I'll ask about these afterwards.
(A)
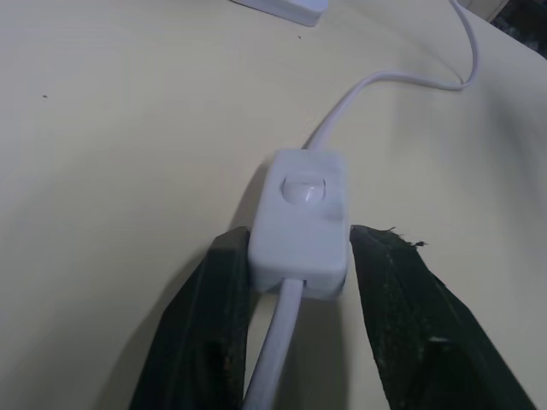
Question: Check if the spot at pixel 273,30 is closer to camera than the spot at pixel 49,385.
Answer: nope

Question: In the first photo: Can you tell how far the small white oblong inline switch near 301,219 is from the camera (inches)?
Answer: 3.7 inches

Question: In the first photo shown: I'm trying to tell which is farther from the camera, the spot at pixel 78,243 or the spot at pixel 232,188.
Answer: the spot at pixel 232,188

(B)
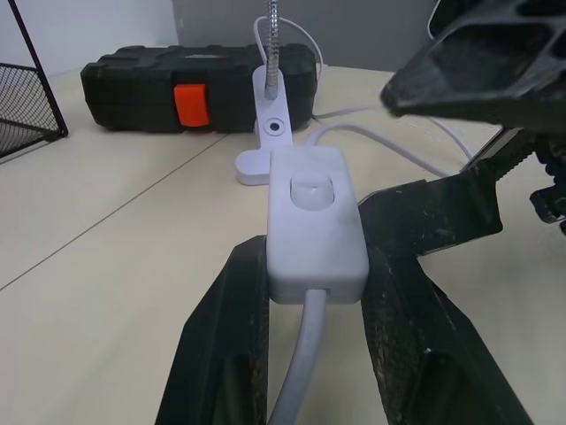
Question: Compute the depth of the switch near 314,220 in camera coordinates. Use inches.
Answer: 3.4 inches

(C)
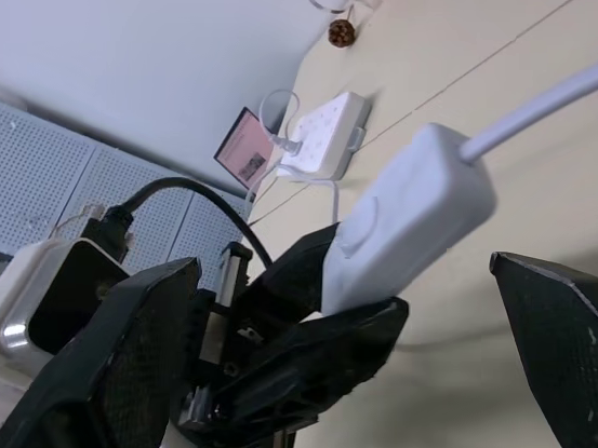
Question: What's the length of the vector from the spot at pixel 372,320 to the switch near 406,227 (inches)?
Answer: 1.1 inches

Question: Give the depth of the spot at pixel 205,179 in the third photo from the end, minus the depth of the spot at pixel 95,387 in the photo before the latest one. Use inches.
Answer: -1.5 inches

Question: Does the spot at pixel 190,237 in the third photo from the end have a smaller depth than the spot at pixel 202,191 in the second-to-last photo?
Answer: yep

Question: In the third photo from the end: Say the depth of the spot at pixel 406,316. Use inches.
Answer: 2.6 inches

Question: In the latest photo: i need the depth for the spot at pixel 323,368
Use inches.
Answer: 4.2 inches

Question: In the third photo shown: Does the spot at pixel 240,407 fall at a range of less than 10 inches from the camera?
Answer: yep

